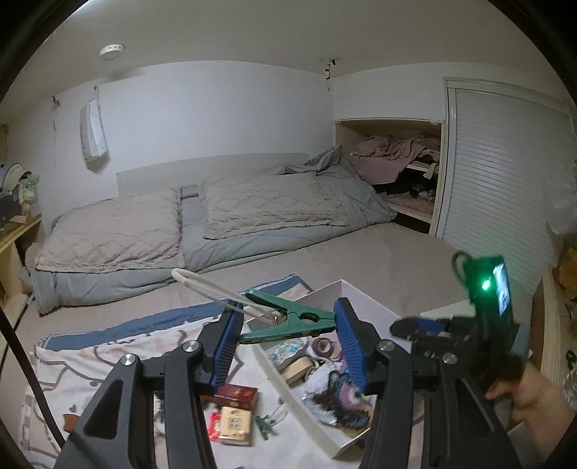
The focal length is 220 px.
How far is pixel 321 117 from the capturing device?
1.309 m

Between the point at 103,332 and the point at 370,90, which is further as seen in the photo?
the point at 370,90

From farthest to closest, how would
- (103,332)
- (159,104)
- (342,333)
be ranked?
(159,104) → (103,332) → (342,333)

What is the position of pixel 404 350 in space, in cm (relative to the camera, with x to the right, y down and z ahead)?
(4.5, 4.0, 7.0)

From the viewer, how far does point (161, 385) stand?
0.206ft

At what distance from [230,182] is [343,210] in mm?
579

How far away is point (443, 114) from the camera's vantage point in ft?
2.331

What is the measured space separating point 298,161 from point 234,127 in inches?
18.13

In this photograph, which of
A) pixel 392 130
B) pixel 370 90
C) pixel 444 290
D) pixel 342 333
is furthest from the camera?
pixel 392 130

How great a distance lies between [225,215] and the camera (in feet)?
2.921

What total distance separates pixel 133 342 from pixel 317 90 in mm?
1622

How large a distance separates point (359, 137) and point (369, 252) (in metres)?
1.043

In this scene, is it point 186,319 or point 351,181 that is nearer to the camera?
point 186,319

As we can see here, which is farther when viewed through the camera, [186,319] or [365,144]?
[365,144]

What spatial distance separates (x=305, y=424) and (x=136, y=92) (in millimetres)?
1400

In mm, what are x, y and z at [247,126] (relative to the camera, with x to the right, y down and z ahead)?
(-220, -683, 1108)

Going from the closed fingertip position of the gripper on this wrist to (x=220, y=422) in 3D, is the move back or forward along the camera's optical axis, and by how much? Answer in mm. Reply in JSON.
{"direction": "forward", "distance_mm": 157}

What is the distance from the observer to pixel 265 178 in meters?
1.099

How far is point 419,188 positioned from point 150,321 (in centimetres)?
144.4

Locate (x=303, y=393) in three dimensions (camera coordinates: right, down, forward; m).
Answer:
(0.033, 0.289, 0.372)

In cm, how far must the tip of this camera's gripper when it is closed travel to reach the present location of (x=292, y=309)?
1.9

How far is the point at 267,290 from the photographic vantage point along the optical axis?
2.274 ft

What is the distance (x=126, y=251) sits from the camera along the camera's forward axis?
0.675 m

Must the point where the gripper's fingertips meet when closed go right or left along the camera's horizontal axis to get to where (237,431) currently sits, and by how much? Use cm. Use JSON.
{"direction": "left", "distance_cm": 8.2}

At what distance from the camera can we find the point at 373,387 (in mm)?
63

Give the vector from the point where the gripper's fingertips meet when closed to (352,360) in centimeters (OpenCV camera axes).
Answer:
(2.8, 1.2, -5.0)

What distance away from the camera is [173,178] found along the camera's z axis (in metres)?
1.005
